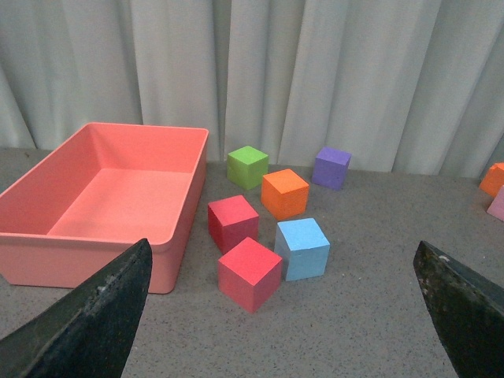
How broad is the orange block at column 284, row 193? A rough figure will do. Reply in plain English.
Close to 0.09 m.
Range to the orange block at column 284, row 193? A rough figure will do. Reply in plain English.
Depth: 0.53 m.
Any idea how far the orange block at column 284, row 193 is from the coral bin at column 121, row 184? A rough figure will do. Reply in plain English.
Around 0.33 m, point to point.
